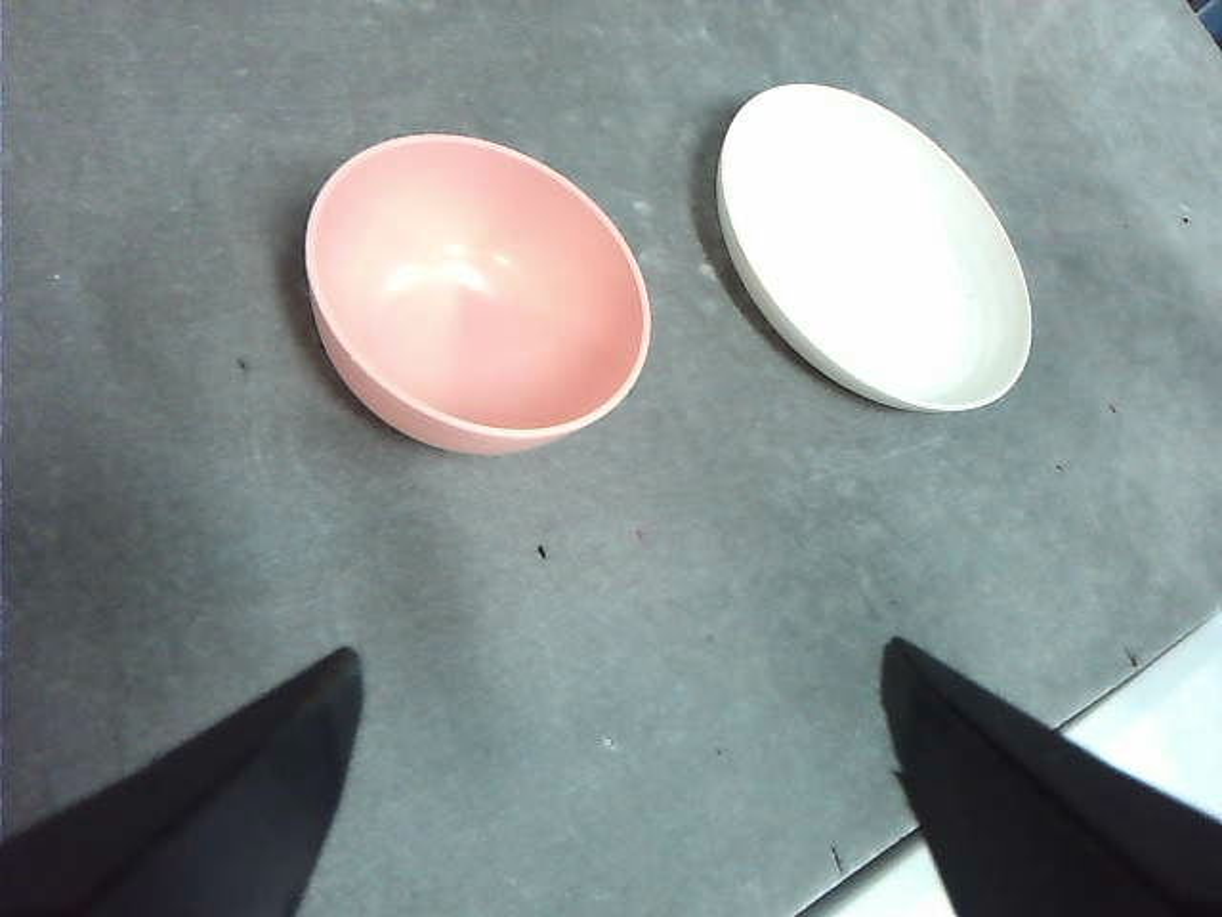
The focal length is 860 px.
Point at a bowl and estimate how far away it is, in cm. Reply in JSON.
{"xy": [478, 293], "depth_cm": 34.9}
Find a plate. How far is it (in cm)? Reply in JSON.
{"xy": [873, 245], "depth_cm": 48.6}
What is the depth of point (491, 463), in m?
0.331
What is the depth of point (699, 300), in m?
0.414
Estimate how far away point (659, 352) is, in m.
0.391
